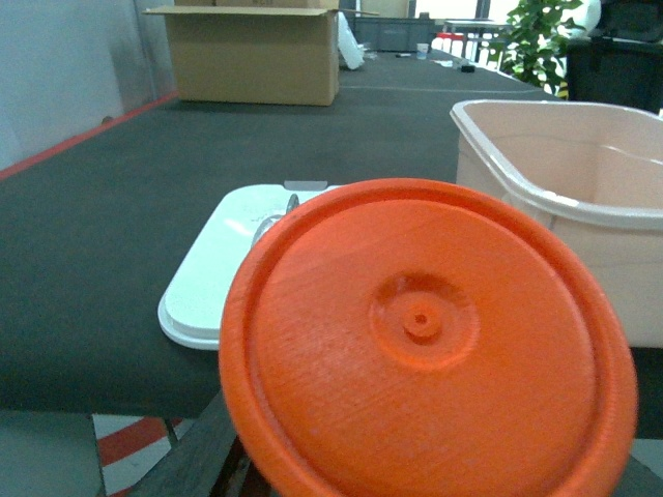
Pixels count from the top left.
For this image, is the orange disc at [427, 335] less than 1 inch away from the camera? No
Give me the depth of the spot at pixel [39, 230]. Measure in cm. The depth is 54.4 centimeters.
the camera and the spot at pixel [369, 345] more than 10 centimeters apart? No
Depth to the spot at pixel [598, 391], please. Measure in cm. Roughly 6.2 centimeters.
